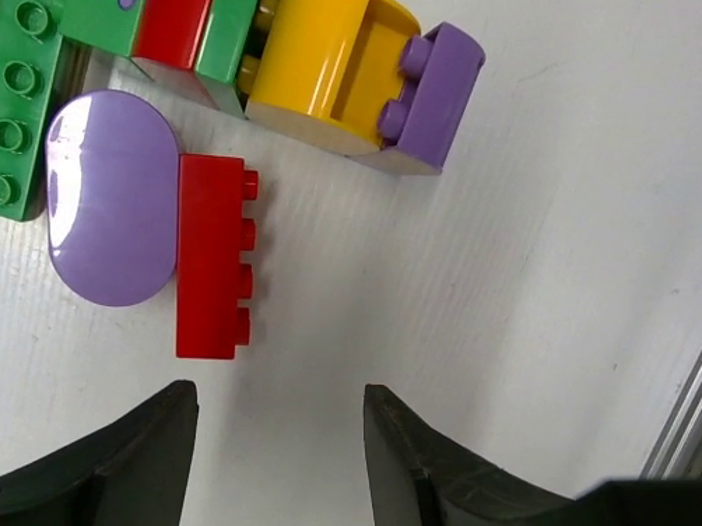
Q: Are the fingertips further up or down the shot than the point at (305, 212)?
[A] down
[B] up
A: [A] down
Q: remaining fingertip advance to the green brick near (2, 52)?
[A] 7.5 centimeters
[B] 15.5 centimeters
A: [A] 7.5 centimeters
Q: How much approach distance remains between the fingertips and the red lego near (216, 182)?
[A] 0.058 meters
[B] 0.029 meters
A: [A] 0.058 meters
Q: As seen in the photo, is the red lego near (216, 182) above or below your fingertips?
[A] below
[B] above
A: [B] above
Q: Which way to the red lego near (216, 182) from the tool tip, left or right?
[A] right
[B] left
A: [B] left
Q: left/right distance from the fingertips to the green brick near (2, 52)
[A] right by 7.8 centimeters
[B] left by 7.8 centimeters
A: [B] left by 7.8 centimeters
